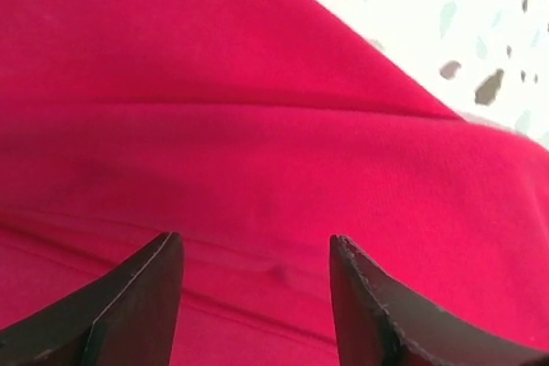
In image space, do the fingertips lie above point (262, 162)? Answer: No.
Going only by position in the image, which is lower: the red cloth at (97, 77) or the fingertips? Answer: In the image, the fingertips appear lower than the red cloth at (97, 77).
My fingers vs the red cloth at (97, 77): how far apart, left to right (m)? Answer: Should be 0.054 m left.
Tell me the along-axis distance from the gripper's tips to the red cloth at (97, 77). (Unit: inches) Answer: Close to 2.1 in.
